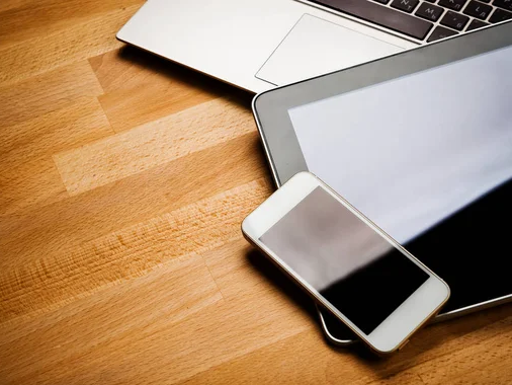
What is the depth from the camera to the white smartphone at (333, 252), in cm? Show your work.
Opposite edges: (270, 195), (423, 325)
Actual span across the line of sight: about 17.1 cm
Apparent span = sqrt((423 - 270)^2 + (325 - 195)^2) = 201 px
Focal length: about 540 px
Depth = focal length * actual span / apparent span = 540 * 17.1 / 201 = 45.9 cm
